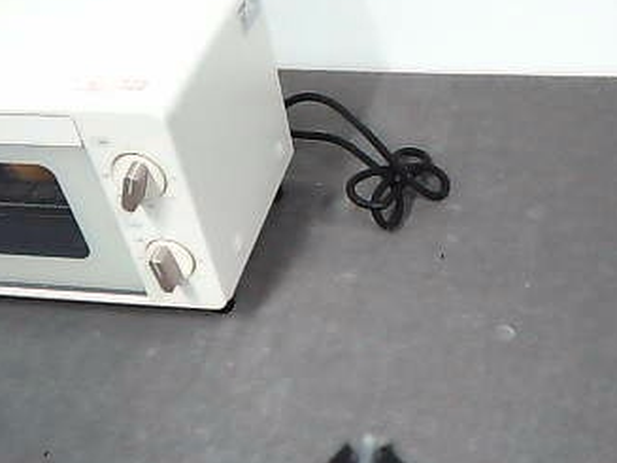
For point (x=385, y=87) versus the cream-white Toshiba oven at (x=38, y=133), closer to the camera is the cream-white Toshiba oven at (x=38, y=133).
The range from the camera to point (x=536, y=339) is 628 mm.
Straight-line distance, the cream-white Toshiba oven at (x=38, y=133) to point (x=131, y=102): 69 mm.
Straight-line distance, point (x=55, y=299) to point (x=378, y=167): 303 mm.
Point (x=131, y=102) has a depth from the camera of 568 mm.
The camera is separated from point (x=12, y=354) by 699 mm.
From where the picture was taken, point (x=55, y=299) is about 739 mm away.
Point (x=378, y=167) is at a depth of 775 mm.
